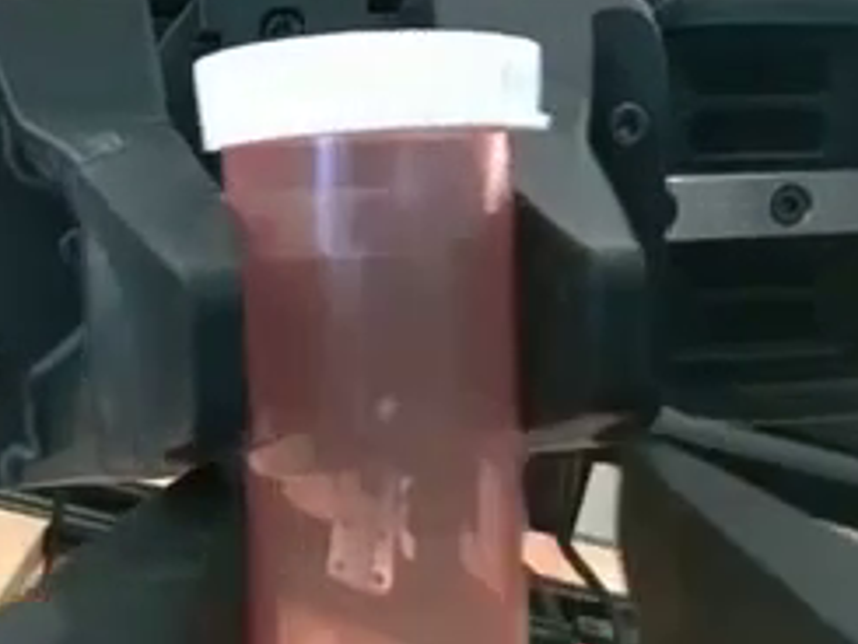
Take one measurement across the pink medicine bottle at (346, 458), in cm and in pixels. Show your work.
Actual size: about 2.3 cm
Endpoints: (246, 468), (521, 443)
Size in the image = sqrt((521 - 246)^2 + (468 - 443)^2) = 276 px
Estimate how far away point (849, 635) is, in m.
0.07
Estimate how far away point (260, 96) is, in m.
0.09
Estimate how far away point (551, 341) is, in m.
0.09
